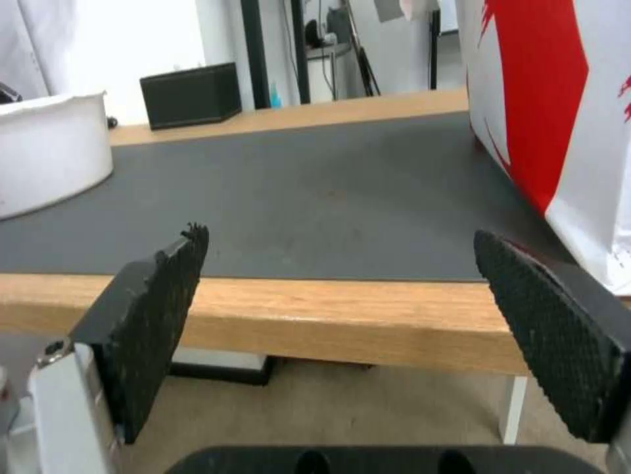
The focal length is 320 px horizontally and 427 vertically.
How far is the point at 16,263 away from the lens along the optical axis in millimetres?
316

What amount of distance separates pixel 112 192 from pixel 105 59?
0.67 m

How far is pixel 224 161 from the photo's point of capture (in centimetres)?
49.4

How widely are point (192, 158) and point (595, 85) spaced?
512 mm

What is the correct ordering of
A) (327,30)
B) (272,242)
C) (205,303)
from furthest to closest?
1. (327,30)
2. (272,242)
3. (205,303)

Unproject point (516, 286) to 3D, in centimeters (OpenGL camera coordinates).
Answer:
(6.3, -1.2, -10.2)

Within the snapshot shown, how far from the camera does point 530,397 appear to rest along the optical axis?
1.02 meters

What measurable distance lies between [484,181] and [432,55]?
2.29 meters

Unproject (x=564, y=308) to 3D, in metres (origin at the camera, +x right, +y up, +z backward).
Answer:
(0.062, -0.014, -0.081)

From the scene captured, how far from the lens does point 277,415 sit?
1105 millimetres

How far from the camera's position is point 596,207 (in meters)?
0.17

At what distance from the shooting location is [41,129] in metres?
0.38

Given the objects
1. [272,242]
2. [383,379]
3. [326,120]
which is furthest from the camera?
[383,379]

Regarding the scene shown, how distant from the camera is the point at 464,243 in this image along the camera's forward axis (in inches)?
9.69

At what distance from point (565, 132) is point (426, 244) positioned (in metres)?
0.10

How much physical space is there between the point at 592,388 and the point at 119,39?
1.12 m

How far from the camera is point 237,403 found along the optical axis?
116.6cm

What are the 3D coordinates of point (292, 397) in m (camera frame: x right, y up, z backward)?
(-0.090, -0.433, -1.152)

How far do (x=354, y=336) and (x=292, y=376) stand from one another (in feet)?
3.54

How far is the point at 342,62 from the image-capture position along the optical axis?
2190 millimetres

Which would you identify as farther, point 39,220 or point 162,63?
point 162,63

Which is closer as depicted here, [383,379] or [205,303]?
[205,303]

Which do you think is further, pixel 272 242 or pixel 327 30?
pixel 327 30
